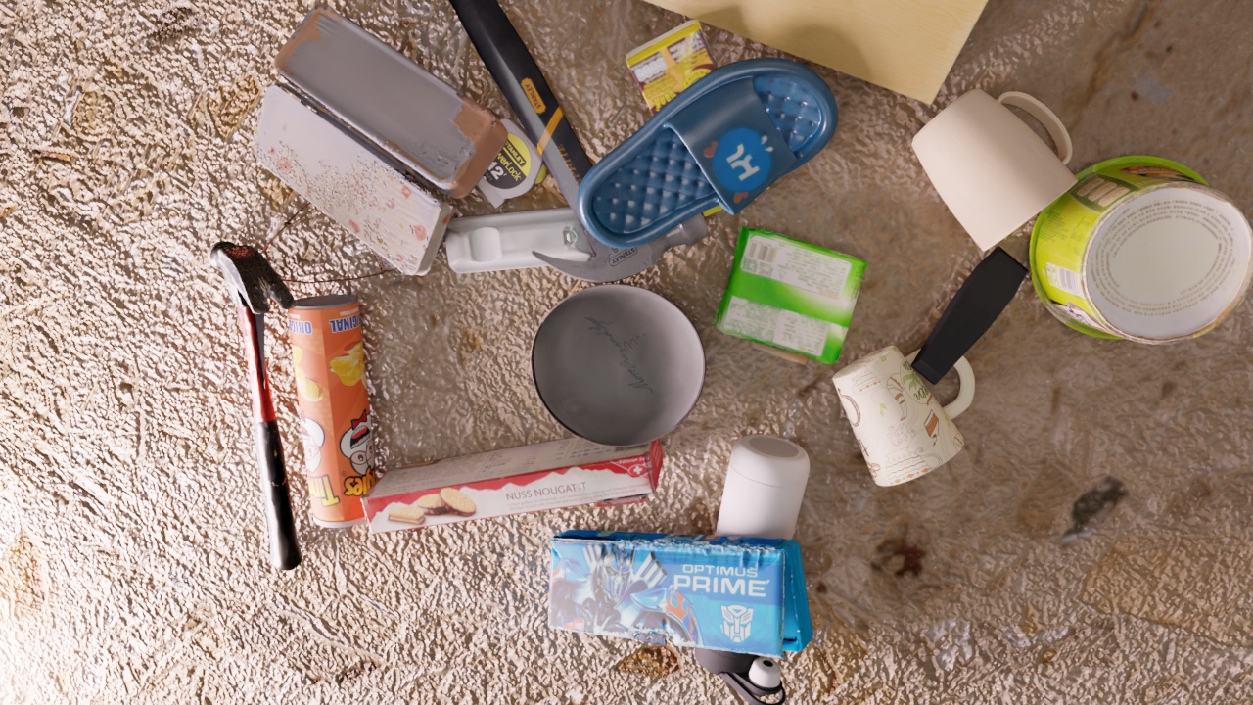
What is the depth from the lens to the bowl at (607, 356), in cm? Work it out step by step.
Edges: (531, 364), (705, 364)
Real span across the line of sight ≈ 15.3 cm
Span in pixels = 705 − 531 = 174 px
Focal length ≈ 900 px
Distance from the camera = focal length × real span ÷ span in pixels = 900 × 15.3 ÷ 174 = 79.1 cm
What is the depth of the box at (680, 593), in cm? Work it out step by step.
Edges: (548, 582), (807, 600)
Real span across the line of sight ≈ 22.7 cm
Span in pixels = √((807 − 548)² + (600 − 582)²) = 260 px
Distance from the camera = focal length × real span ÷ span in pixels = 900 × 22.7 ÷ 260 = 78.6 cm
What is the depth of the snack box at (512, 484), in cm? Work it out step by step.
Edges: (363, 497), (662, 463)
Real span across the line of sight ≈ 27.7 cm
Span in pixels = √((662 − 363)² + (497 − 463)²) = 301 px
Distance from the camera = focal length × real span ÷ span in pixels = 900 × 27.7 ÷ 301 = 82.8 cm
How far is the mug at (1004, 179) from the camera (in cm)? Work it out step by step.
Edges: (940, 197), (1052, 111)
Real span across the line of sight ≈ 11.0 cm
Span in pixels = √((1052 − 940)² + (197 − 111)²) = 141 px
Distance from the camera = focal length × real span ÷ span in pixels = 900 × 11.0 ÷ 141 = 70.2 cm
